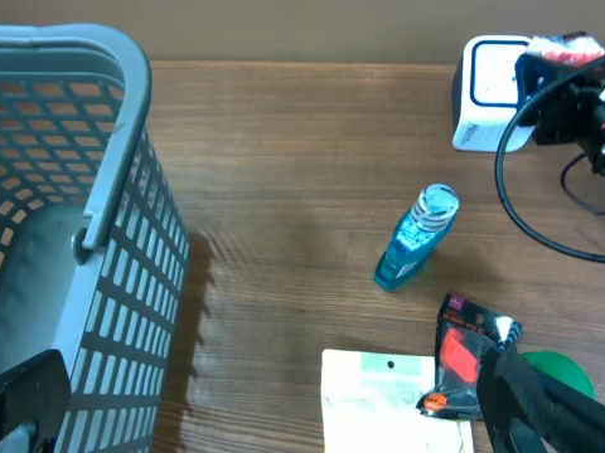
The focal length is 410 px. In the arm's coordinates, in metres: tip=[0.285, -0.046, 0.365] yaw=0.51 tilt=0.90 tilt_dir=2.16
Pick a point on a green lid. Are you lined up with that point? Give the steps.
Green lid: at (547, 360)
Going straight down, the gripper lands at: (308, 408)
Offset right in the picture ≈ 0.213 m
Offset up in the picture ≈ 0.038 m
Picture right, in the arm's axes = (cos(yaw), sin(yaw)) = (cos(0.51), sin(0.51)) = (0.873, 0.488)
Picture up, in the arm's axes = (-sin(yaw), cos(yaw)) = (-0.488, 0.873)
Move = offset right × picture right + offset up × picture up = 0.213 × (0.873, 0.488) + 0.038 × (-0.488, 0.873) = (0.167, 0.137) m
Goal = tip + move = (0.285, -0.046) + (0.167, 0.137) = (0.452, 0.091) m
Distance to move = √(0.167² + 0.137²) = 0.216 m
Lined up (within 0.02 m)? 0.216 ≥ 0.02, so no
